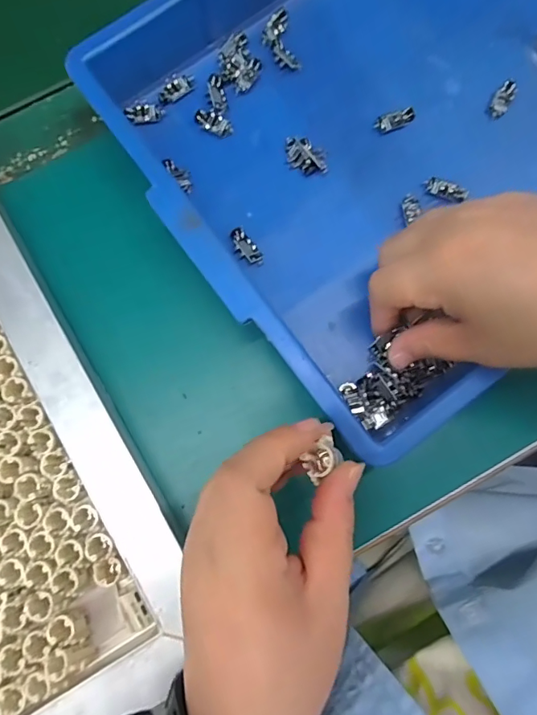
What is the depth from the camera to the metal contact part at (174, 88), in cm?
30.9
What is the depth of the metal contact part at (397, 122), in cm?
30.0
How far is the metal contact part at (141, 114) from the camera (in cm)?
30.6
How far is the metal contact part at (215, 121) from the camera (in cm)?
30.4
